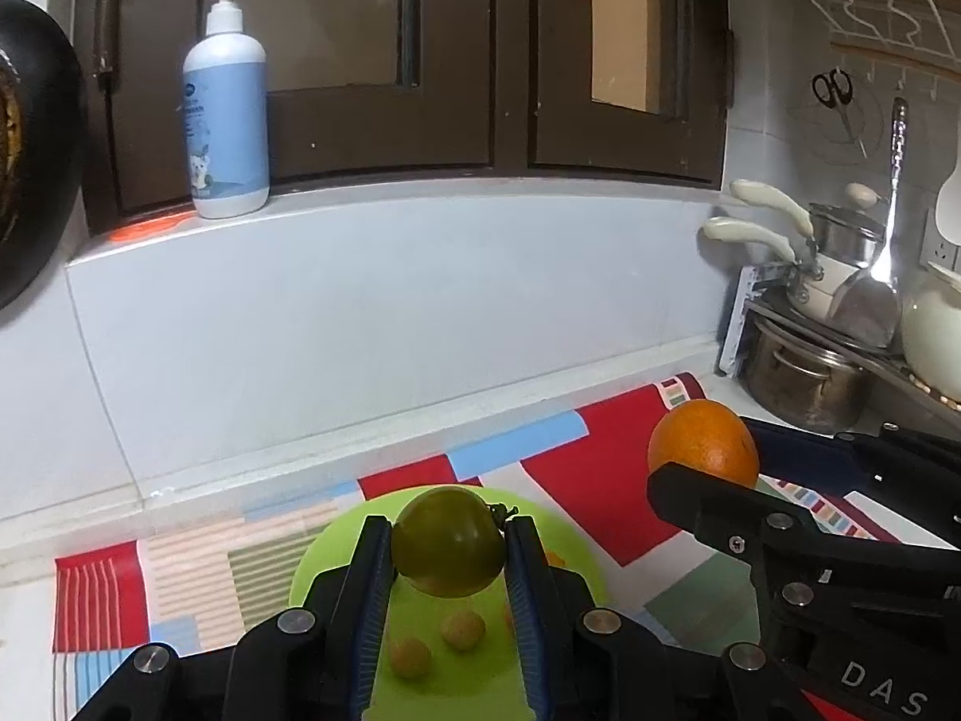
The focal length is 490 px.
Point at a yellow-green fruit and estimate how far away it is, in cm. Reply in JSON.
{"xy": [446, 539], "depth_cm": 10.9}
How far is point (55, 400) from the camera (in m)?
0.275
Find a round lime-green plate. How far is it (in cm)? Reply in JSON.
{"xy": [468, 696], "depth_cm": 25.7}
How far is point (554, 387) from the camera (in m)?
0.496
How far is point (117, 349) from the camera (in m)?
0.286
